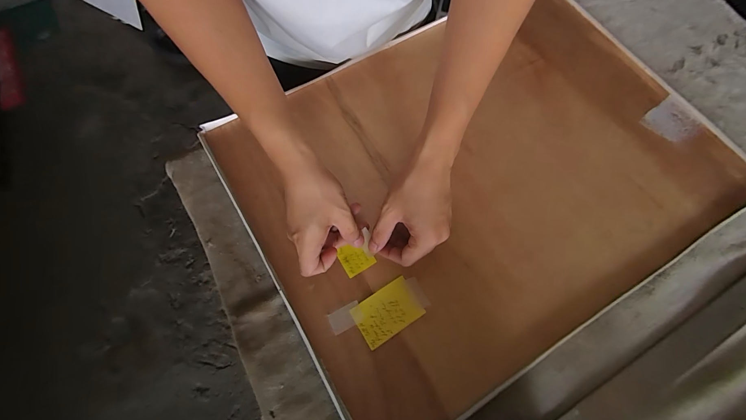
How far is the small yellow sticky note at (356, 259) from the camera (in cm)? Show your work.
Edge pixels: (346, 273), (374, 257)
Actual span ≈ 4.0 cm
Apparent span = √((374 − 346)² + (273 − 257)²) = 32 px
Focal length ≈ 310 px
Distance = focal length × actual span / apparent span = 310 × 4.0 / 32 = 38.8 cm
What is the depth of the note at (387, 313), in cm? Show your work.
Edge pixels: (360, 331), (414, 293)
Actual span ≈ 7.8 cm
Apparent span = √((414 − 360)² + (331 − 293)²) = 66 px
Distance = focal length × actual span / apparent span = 310 × 7.8 / 66 = 36.6 cm
